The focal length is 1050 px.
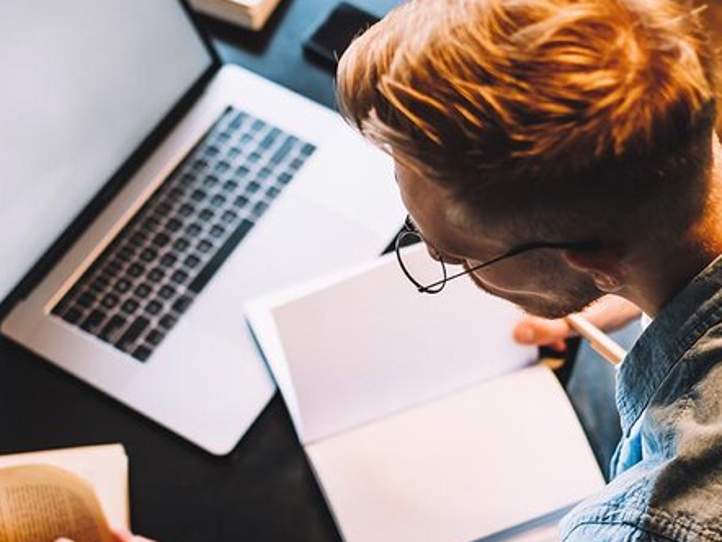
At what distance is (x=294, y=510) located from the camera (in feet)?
3.07

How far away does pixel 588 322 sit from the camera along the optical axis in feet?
3.30

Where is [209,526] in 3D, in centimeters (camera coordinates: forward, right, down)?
(93, -13, 23)

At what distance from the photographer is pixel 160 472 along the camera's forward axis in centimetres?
95

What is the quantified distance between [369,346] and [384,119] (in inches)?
12.5

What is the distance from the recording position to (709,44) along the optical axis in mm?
706

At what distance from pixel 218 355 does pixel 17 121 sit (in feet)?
0.92

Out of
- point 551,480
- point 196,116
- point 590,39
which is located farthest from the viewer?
point 196,116

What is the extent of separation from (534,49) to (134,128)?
545mm

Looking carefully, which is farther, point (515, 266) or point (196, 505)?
point (196, 505)

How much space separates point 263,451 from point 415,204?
0.32 metres

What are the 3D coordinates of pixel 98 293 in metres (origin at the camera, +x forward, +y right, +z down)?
(1.02, -0.26, 0.02)

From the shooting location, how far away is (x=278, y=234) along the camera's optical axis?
1.05 m

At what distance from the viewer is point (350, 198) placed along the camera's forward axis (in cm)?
107

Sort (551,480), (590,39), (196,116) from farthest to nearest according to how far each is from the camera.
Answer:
(196,116), (551,480), (590,39)

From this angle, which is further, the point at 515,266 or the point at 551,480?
the point at 551,480

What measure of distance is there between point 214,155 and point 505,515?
0.47m

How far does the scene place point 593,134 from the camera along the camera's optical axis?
64cm

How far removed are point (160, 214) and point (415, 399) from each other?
32cm

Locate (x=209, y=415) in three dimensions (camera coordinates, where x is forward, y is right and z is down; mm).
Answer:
(967, -139, 133)

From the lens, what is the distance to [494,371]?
976 millimetres

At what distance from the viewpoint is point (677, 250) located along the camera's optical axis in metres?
0.72

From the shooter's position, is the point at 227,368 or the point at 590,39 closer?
the point at 590,39
